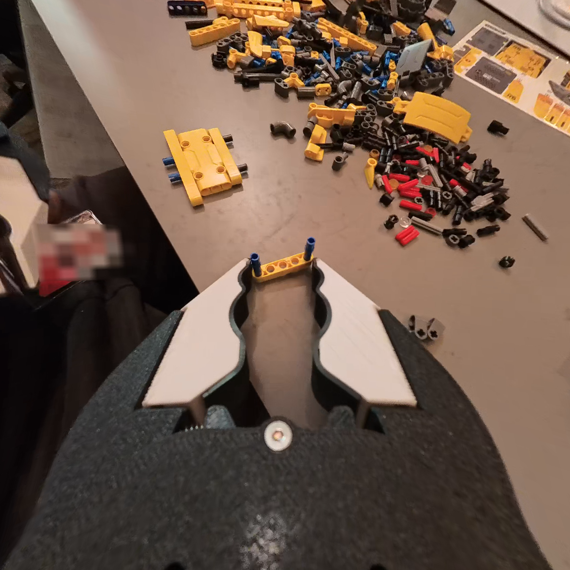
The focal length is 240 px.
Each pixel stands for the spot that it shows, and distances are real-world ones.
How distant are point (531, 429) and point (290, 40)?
0.364m

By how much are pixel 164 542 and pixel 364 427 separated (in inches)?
1.99

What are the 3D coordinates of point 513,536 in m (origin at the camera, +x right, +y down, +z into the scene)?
(0.040, 0.044, 0.042)

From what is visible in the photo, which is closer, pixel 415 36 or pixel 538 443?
pixel 538 443

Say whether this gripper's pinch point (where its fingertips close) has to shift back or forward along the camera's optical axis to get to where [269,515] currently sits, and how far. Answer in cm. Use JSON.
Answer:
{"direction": "back", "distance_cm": 11.1}

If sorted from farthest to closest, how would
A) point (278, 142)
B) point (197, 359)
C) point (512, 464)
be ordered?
point (278, 142) > point (512, 464) > point (197, 359)

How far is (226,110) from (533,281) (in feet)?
0.896

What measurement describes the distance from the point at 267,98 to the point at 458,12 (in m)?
0.301

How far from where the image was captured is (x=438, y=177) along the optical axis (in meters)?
0.192

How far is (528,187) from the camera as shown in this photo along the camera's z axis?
20.1 cm

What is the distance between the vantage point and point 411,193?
183 millimetres

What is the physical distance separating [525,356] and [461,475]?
5.93 inches

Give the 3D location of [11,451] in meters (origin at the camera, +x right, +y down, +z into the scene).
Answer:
(-0.213, 0.130, 0.187)

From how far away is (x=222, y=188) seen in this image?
173 mm

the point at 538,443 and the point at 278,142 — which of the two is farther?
the point at 278,142

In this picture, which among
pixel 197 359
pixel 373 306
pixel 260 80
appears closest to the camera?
pixel 197 359

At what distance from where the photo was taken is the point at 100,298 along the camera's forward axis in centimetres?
27.3

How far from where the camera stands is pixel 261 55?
0.729ft

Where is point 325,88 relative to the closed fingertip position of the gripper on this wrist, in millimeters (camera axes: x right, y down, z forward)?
(36, -163, 64)

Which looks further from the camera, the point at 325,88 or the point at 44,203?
the point at 325,88

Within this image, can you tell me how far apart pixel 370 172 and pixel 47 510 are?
222 millimetres

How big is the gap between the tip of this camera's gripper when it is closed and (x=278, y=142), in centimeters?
11.3

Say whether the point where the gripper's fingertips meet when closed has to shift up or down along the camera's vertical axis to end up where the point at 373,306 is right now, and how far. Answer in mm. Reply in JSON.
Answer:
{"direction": "down", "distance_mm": 23}

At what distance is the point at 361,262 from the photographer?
0.539 feet

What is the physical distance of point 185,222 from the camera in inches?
6.48

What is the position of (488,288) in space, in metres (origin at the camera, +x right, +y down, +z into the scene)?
(0.140, 0.002, 0.164)

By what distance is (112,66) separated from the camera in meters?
0.214
